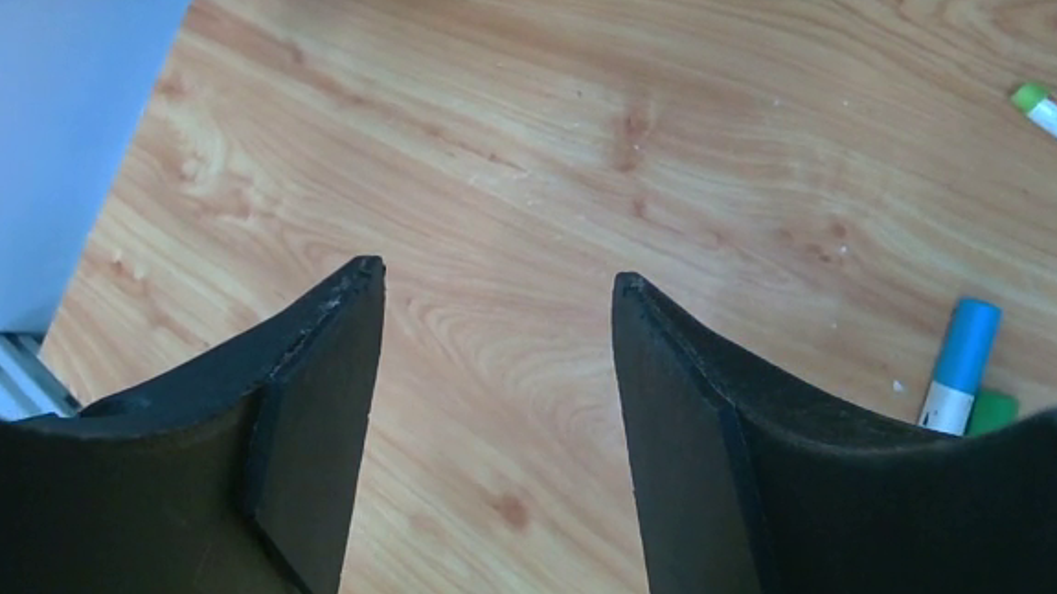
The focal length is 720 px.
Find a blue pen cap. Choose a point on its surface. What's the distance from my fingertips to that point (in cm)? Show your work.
Where the fingertips would meet: at (496, 285), depth ~ 14.9 cm
Blue pen cap: at (969, 344), depth ~ 23.7 cm
Forward = object depth - fingertip depth = 23.7 - 14.9 = 8.8 cm
Right of the fingertips ~ 15.7 cm
Down from the fingertips ~ 3.1 cm
Distance = sqrt(forward**2 + right**2 + down**2) = sqrt(8.8**2 + 15.7**2 + 3.1**2) = 18.3 cm
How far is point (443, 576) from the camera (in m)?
0.320
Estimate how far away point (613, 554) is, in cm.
28.7
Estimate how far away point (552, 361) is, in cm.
31.4
